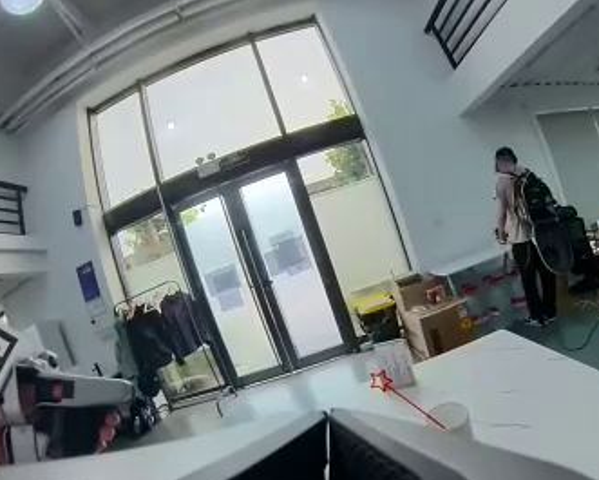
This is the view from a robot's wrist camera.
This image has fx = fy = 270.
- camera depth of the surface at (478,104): 266 centimetres
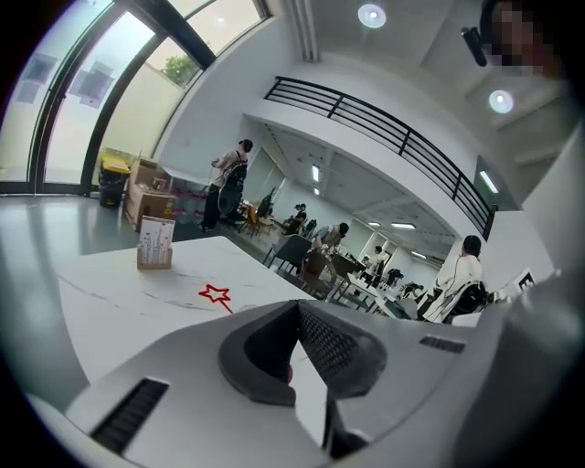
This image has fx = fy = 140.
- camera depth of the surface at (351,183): 384 centimetres
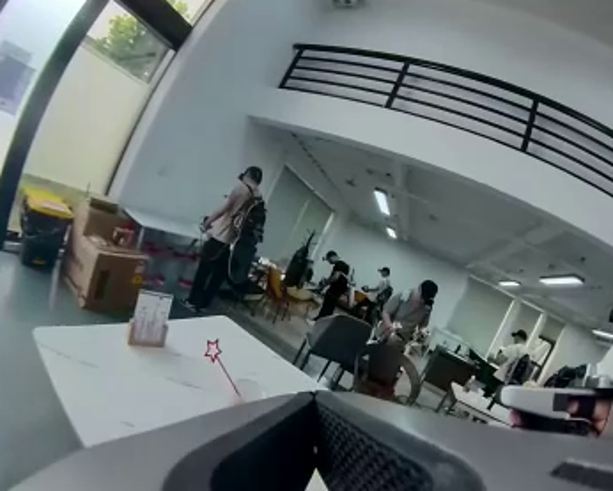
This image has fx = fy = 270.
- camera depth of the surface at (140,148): 237 centimetres
